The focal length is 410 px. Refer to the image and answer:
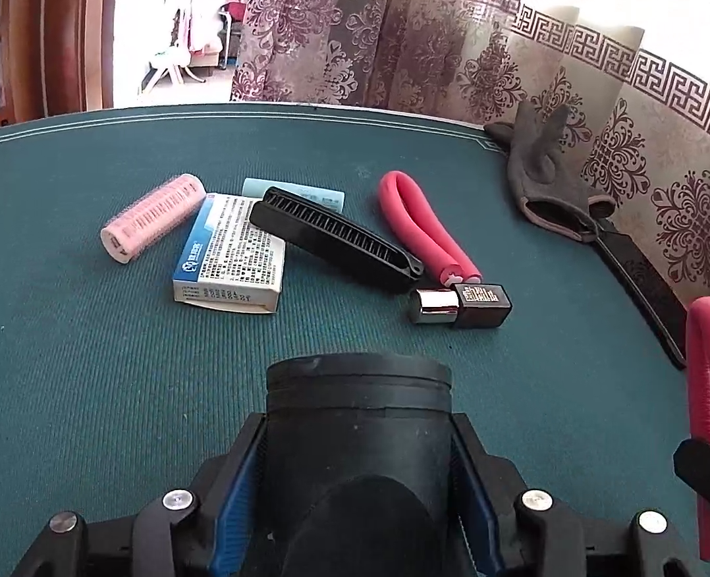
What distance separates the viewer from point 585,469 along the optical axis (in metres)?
0.17

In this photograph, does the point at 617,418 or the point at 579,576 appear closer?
the point at 579,576

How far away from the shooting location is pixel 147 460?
137mm

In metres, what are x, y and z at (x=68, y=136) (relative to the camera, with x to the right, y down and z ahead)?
(-0.276, -0.153, 0.302)

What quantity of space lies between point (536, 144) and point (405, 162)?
0.475 feet

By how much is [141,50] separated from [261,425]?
3.53 m

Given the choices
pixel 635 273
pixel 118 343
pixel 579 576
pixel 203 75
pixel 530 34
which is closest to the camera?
pixel 579 576

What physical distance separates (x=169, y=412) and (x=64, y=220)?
169 mm

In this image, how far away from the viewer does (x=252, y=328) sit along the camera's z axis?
0.649ft

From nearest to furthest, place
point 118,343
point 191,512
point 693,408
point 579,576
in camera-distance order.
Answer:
point 579,576 → point 191,512 → point 693,408 → point 118,343

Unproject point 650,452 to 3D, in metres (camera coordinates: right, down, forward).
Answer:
(0.182, 0.097, 0.185)

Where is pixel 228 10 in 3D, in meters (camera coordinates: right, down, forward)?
(-1.272, -2.858, 3.275)

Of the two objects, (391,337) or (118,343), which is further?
(391,337)

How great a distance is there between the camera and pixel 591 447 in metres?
0.18

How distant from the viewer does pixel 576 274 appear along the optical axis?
0.990ft

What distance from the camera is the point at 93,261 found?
8.04 inches

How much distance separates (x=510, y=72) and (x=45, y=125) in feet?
2.04

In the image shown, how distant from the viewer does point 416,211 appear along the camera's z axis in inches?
11.09

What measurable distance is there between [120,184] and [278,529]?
276 mm

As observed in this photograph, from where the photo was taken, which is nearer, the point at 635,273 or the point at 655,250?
the point at 635,273

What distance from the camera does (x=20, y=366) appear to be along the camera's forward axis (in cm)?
14.7

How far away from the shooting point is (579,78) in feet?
1.39

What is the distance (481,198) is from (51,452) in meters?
0.37
